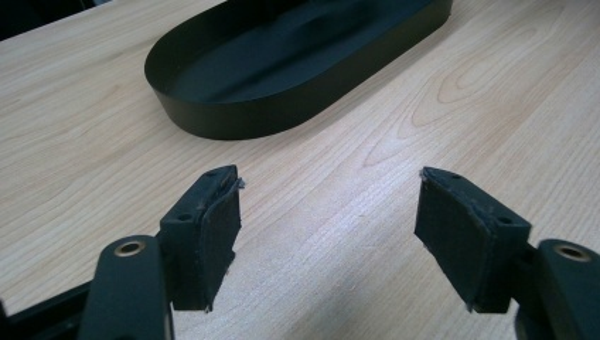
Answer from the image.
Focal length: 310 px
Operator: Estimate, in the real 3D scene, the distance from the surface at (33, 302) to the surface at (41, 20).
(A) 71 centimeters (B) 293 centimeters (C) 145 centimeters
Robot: (C)
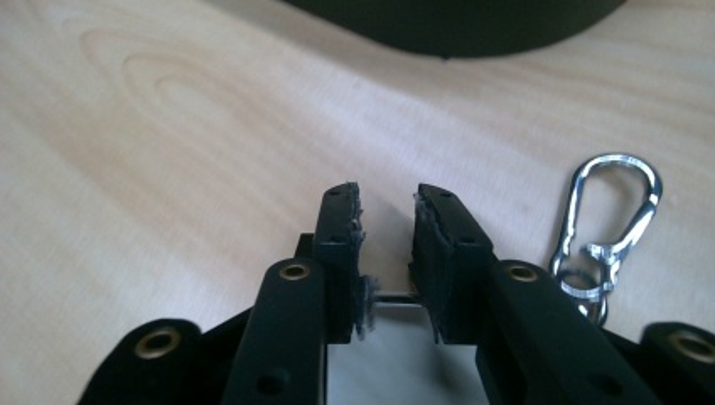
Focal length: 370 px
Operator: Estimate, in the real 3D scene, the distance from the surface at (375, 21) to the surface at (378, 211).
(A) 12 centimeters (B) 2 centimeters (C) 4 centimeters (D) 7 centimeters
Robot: (D)
